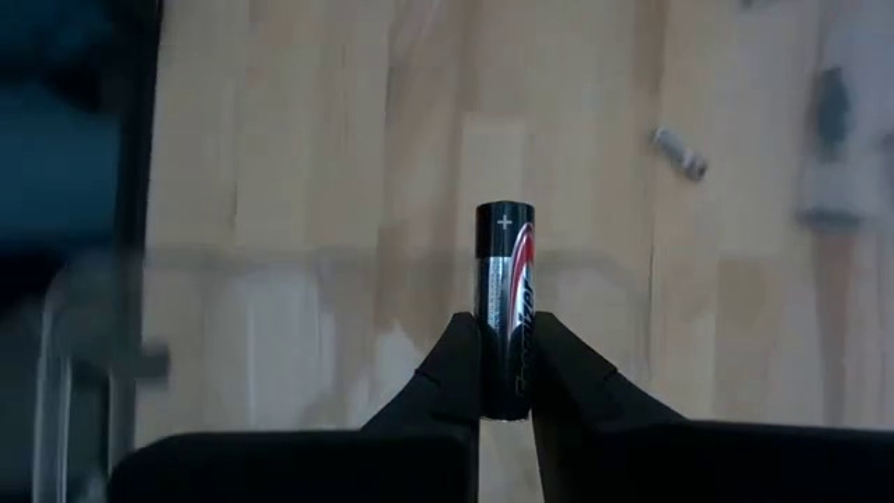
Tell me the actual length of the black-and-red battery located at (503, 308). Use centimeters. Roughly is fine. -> About 4 centimeters.
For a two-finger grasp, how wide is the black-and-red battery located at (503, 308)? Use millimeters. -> About 13 millimeters.
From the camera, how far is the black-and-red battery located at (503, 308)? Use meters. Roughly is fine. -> About 0.09 meters.
